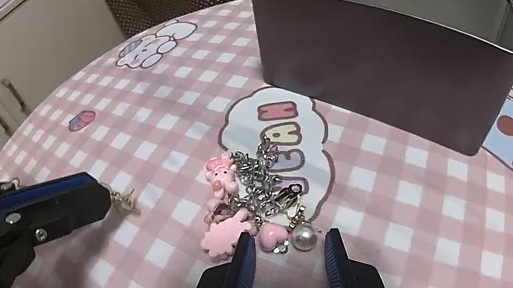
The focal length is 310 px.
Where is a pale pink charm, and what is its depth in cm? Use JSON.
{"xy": [219, 241], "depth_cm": 13.1}
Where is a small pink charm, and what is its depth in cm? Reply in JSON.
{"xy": [271, 237], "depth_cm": 13.3}
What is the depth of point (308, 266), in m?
0.125
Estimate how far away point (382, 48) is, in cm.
13.4
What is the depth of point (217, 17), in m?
0.268
